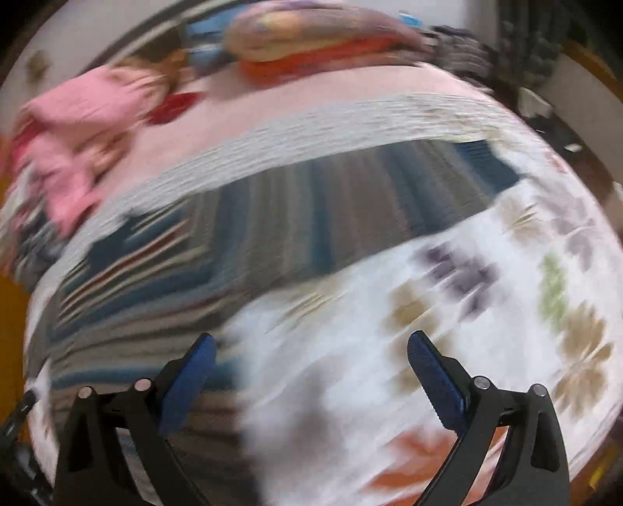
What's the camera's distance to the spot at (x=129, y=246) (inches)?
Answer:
10.7 in
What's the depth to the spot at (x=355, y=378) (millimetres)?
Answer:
164 mm
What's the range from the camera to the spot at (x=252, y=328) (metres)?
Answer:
0.197 m
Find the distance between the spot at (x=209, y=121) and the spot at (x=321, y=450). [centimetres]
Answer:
55.9 cm
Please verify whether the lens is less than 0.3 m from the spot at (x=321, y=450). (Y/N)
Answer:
Y
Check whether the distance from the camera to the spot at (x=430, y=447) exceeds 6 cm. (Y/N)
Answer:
Y
